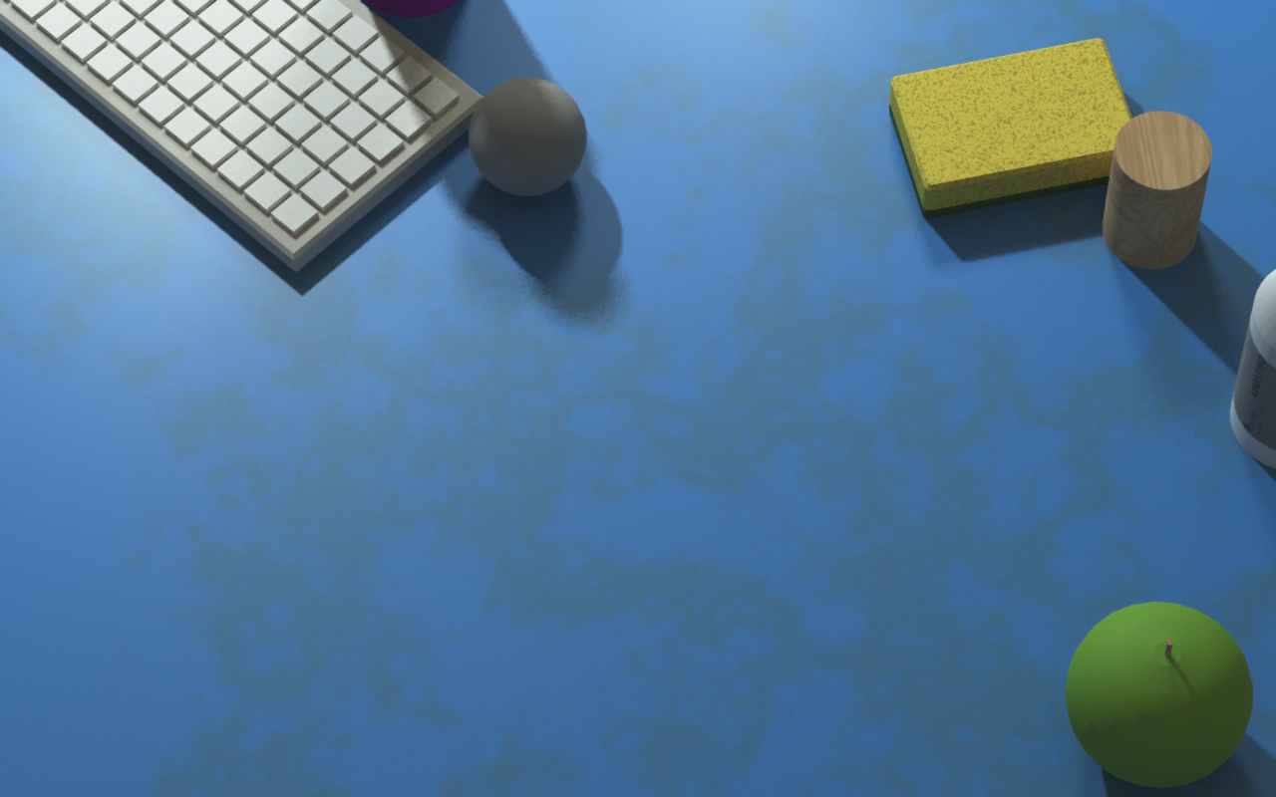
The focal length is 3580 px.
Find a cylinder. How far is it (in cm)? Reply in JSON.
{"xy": [1156, 189], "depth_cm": 164.7}
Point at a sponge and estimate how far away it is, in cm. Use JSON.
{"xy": [1009, 127], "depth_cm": 171.5}
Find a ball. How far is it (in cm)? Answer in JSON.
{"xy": [527, 136], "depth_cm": 168.8}
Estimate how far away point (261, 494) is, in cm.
164.7
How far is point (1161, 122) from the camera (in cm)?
166.7
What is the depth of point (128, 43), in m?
1.77
